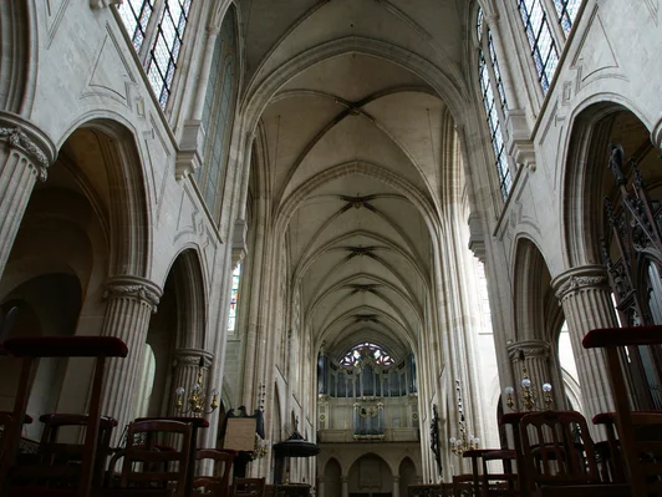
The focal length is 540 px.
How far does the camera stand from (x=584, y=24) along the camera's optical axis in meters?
8.12

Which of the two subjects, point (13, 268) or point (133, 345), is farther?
point (13, 268)

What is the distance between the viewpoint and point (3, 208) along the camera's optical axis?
5.43 m

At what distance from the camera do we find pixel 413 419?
131ft

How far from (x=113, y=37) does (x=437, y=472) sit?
965 inches

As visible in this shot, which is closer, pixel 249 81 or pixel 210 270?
pixel 210 270

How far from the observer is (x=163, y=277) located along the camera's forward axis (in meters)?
9.76

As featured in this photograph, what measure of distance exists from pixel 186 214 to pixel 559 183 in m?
7.11

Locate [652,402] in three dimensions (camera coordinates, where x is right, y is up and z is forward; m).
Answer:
(4.57, -2.19, 7.68)

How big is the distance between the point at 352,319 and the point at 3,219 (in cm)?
3617

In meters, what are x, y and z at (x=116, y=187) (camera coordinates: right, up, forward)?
(-3.58, 1.02, 9.06)

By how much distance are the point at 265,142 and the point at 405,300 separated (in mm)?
16479

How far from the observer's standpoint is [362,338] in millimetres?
43270

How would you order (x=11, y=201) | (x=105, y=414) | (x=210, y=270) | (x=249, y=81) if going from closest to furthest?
(x=11, y=201) < (x=105, y=414) < (x=210, y=270) < (x=249, y=81)

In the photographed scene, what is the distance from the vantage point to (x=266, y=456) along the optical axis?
61.3 ft

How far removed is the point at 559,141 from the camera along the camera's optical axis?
9.12 meters

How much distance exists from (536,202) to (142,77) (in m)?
7.39

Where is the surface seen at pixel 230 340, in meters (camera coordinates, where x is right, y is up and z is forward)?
(-3.59, -3.30, 19.47)

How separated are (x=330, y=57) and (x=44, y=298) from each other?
11.3 metres

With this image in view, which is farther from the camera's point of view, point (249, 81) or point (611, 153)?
point (249, 81)

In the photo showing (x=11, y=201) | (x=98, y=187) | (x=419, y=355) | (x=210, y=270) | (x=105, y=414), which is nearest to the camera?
(x=11, y=201)

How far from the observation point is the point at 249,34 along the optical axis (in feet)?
54.9

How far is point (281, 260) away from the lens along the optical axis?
23.7m
